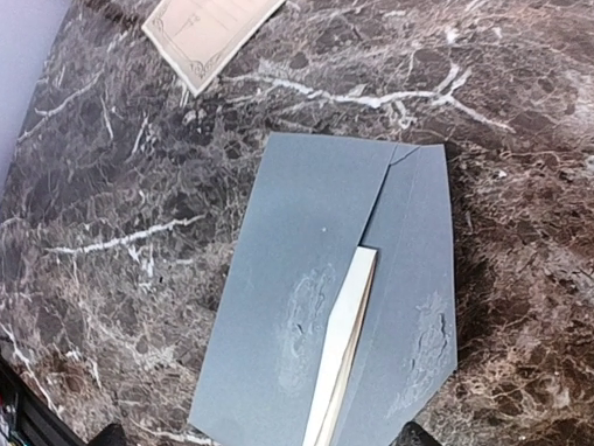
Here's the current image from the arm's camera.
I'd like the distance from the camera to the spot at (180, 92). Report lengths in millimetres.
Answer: About 352 millimetres.
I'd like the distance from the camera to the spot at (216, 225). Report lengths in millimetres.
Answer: About 290 millimetres.
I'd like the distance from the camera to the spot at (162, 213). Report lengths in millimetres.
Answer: About 324 millimetres.
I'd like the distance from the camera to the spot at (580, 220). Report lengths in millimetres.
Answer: About 171 millimetres.
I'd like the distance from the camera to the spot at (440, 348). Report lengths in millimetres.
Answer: About 168 millimetres.
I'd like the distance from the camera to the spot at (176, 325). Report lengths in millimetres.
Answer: About 288 millimetres.
